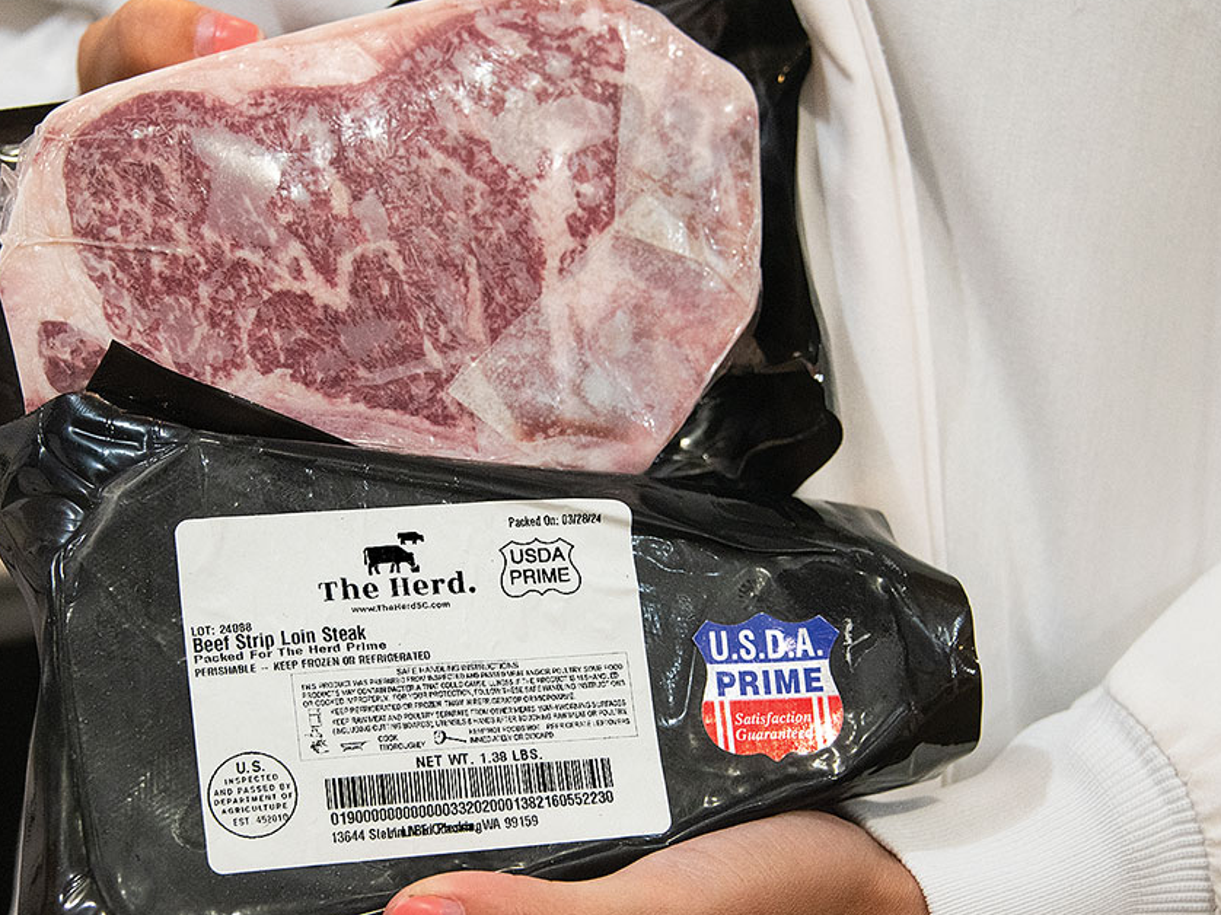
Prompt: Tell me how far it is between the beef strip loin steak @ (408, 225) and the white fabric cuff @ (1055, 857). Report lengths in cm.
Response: ~22.1 cm

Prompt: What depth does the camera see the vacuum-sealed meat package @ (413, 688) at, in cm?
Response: ~36.3 cm

